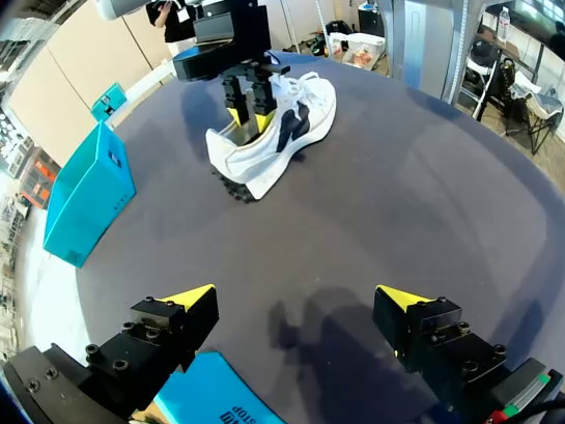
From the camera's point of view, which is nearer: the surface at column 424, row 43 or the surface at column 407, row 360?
The surface at column 407, row 360 is nearer the lens.
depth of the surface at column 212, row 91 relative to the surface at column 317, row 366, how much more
Estimated 38.3 cm.
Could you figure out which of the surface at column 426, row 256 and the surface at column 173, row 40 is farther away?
The surface at column 173, row 40 is further.
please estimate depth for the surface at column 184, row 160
Estimated at 45.0 cm.
